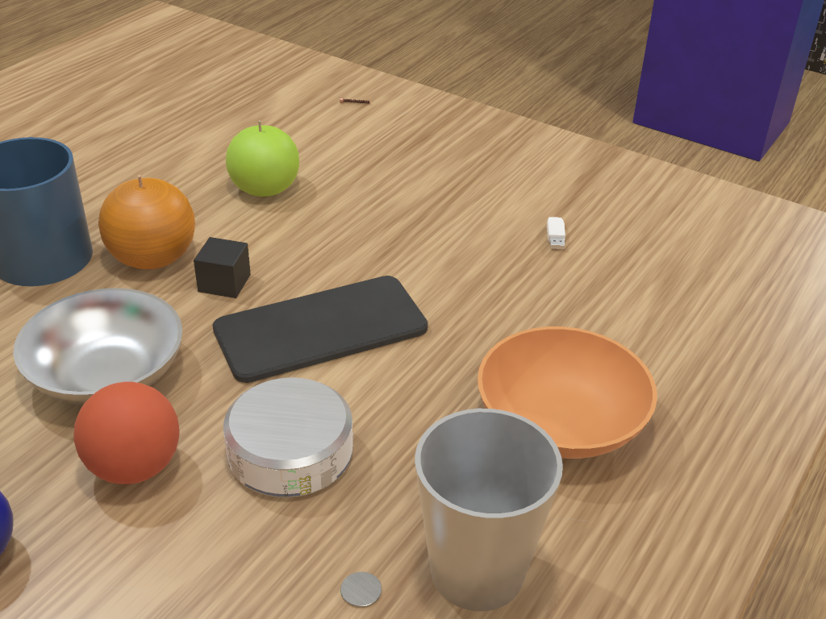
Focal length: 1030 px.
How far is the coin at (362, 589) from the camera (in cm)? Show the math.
Physical span ≈ 2.4 cm
Endpoints: (340, 589), (381, 589)
Span in the image = 381 - 340 = 41 px
Distance = focal length * physical span / span in the image = 1030 * 2.4 / 41 = 60.3 cm
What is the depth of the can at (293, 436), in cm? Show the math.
Physical span ≈ 8.2 cm
Endpoints: (224, 439), (352, 435)
Span in the image = sqrt((352 - 224)^2 + (439 - 435)^2) = 128 px
Distance = focal length * physical span / span in the image = 1030 * 8.2 / 128 = 66.0 cm
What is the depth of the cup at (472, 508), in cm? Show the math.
Physical span ≈ 11.6 cm
Endpoints: (441, 594), (507, 412)
Span in the image = sqrt((507 - 441)^2 + (594 - 412)^2) = 194 px
Distance = focal length * physical span / span in the image = 1030 * 11.6 / 194 = 61.6 cm
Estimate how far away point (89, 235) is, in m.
0.897
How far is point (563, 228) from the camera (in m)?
0.907
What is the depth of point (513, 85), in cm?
281.5
